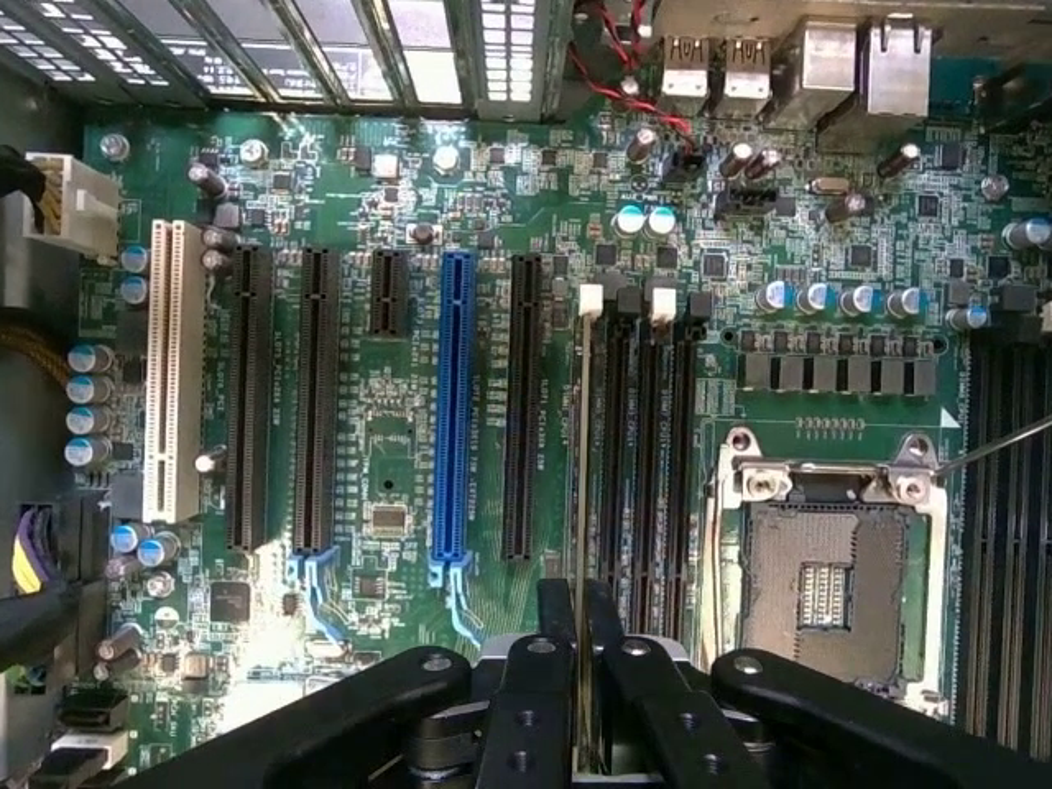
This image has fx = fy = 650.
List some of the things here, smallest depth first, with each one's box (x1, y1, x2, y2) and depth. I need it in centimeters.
white power connector: [23, 153, 120, 258], 17.4 cm
white expansion slot: [143, 220, 205, 523], 18.2 cm
black expansion slot: [225, 247, 273, 551], 18.7 cm
black memory slot: [598, 316, 633, 598], 18.7 cm
black expansion slot: [293, 248, 340, 554], 18.9 cm
blue expansion slot: [431, 251, 477, 585], 18.9 cm
black expansion slot: [370, 250, 409, 339], 18.9 cm
black memory slot: [628, 321, 662, 633], 19.5 cm
black expansion slot: [501, 255, 542, 561], 19.5 cm
black memory slot: [662, 325, 704, 639], 19.7 cm
green computer motherboard: [85, 95, 1049, 771], 20.0 cm

